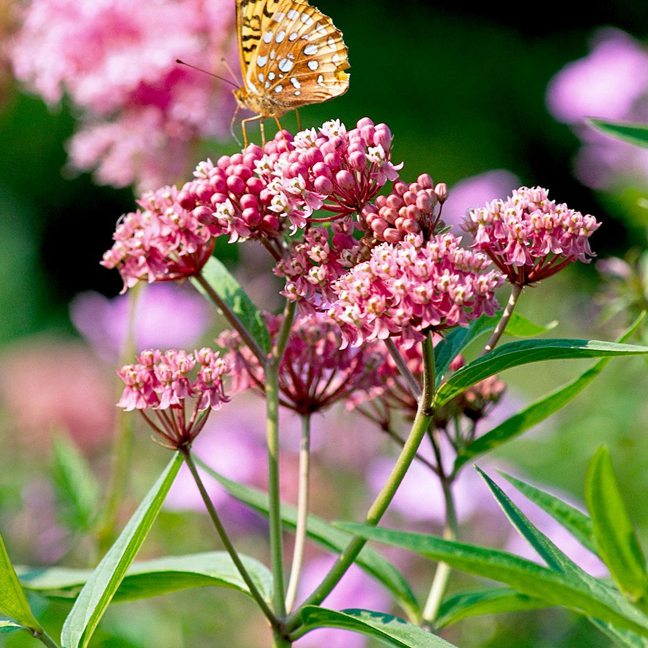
Is the blurred pink astilbe plume seen at <157, 17> nearer to the camera than the green stem seen at <275, 457>, or the other way round?
A) the blurred pink astilbe plume
B) the green stem
Answer: B
Let me check the distance from the green stem seen at <275, 457> to the green leaf seen at <154, 577>.
A) 4.8 cm
B) 7.3 cm
C) 3.2 cm
Answer: A
